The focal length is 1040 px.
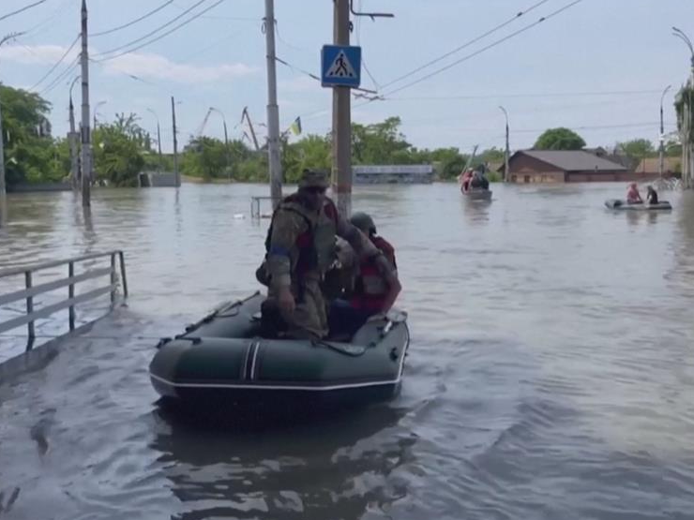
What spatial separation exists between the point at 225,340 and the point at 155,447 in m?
0.91

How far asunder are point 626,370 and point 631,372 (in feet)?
0.31

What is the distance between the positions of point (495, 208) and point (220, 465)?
128 ft

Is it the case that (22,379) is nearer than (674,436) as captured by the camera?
No

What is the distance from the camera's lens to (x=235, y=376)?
24.1 ft

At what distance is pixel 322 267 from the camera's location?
808cm

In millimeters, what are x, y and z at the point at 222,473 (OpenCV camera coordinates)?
(-797, 1373, 6693)

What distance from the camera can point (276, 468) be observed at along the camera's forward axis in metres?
6.78

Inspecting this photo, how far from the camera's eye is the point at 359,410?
26.9ft

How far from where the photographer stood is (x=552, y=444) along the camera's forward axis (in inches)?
290

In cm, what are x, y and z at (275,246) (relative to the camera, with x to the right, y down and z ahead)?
(-53, -10, 776)

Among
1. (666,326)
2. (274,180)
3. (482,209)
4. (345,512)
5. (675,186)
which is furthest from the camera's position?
(675,186)

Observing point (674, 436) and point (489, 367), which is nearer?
point (674, 436)

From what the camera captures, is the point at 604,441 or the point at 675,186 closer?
the point at 604,441

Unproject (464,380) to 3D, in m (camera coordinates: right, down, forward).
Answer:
(1.08, 1.11, 9.49)

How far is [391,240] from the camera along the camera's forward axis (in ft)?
89.9

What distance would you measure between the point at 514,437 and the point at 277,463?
182 cm

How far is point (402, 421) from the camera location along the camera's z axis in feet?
26.3

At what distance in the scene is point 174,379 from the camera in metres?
7.47

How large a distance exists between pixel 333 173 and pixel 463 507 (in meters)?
6.89

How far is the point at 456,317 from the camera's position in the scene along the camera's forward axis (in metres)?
13.5

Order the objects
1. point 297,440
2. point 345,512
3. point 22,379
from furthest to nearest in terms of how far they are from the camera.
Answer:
point 22,379 → point 297,440 → point 345,512

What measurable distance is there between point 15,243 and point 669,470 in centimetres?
2132
